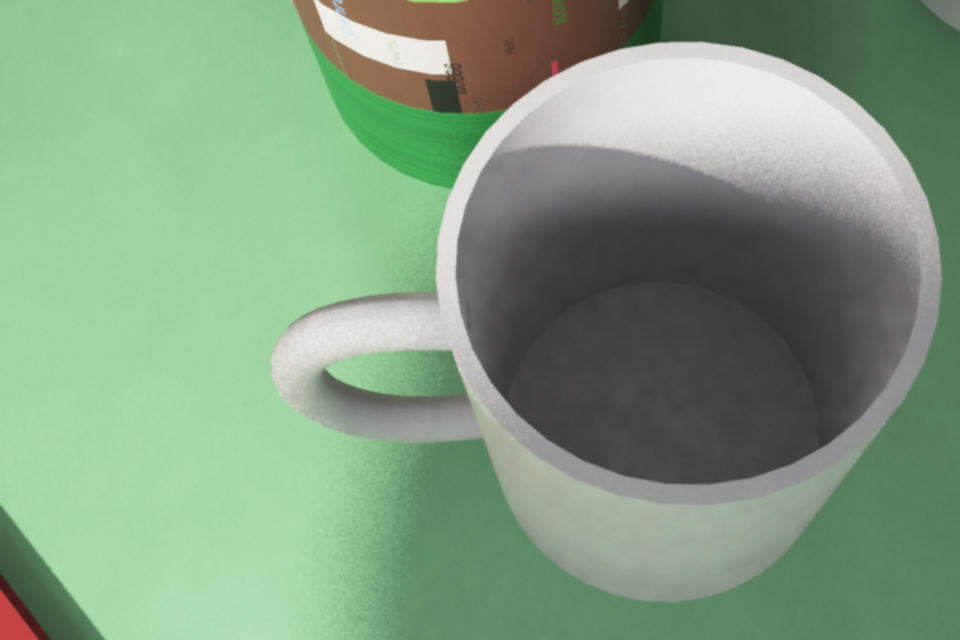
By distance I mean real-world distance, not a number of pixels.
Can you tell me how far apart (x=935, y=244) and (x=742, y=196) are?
2.37 inches

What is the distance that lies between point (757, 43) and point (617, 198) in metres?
0.094

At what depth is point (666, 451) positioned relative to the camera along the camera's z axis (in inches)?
11.46

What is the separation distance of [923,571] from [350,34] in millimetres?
168

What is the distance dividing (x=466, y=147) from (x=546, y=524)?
3.82 inches

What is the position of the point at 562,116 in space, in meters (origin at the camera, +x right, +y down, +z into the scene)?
(0.014, -0.034, 0.219)

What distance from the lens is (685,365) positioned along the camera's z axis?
0.297 m

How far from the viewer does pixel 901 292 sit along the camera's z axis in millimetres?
208

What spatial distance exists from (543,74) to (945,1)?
110mm

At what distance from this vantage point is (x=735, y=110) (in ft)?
0.733

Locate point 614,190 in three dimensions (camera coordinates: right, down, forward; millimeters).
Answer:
(27, -26, 255)

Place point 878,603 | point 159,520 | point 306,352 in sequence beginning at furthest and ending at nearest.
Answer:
point 159,520, point 878,603, point 306,352

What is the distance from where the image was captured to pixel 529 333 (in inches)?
11.59

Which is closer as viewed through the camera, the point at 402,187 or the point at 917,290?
the point at 917,290

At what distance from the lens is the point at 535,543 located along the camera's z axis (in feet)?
0.944

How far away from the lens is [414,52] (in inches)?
10.34

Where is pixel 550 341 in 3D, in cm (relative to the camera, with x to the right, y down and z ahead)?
(1.6, 0.5, 30.2)

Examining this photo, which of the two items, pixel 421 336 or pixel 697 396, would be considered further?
pixel 697 396

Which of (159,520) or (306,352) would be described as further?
(159,520)

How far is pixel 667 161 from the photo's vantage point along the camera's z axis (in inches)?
9.67

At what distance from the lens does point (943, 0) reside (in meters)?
0.313

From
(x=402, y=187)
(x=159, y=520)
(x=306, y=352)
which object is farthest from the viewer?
(x=402, y=187)

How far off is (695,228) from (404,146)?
0.076 meters
